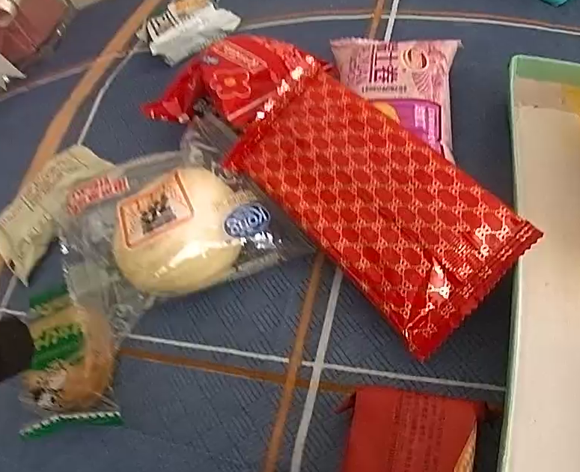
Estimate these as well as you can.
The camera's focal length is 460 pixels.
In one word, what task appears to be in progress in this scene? Sorting
what's the real distance the point at (61, 77) to the white tray at (569, 339) 42.3cm
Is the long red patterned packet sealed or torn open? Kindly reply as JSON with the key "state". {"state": "sealed"}
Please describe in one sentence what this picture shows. Several packaged snacks, including a long red packet with a gold pattern and a round pale item in a clear wrapper, lie on a blue surface with white and brown lines, beside the edge of a pale container.
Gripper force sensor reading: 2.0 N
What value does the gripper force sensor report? The gripper force sensor reports 2.0 N.
